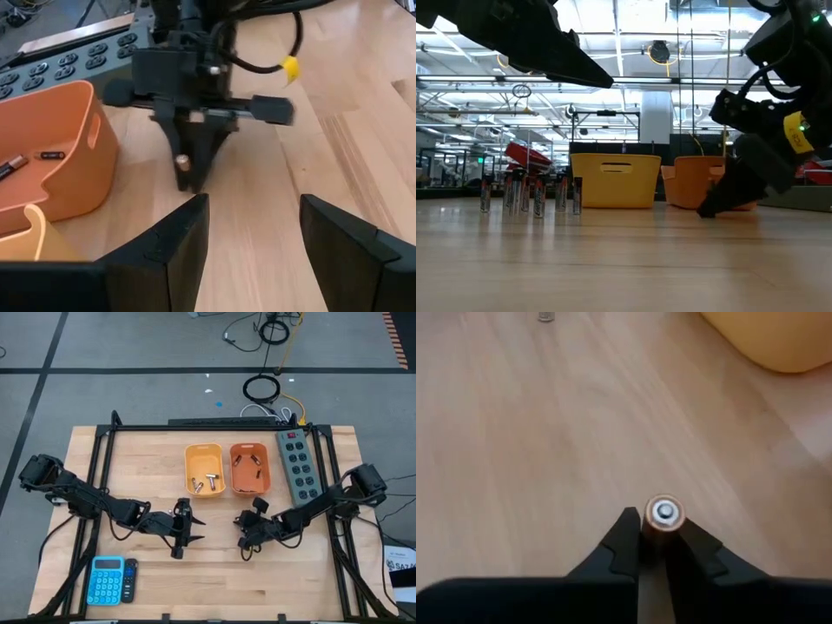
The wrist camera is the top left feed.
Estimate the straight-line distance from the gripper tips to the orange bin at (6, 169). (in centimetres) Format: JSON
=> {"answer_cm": 38.2}
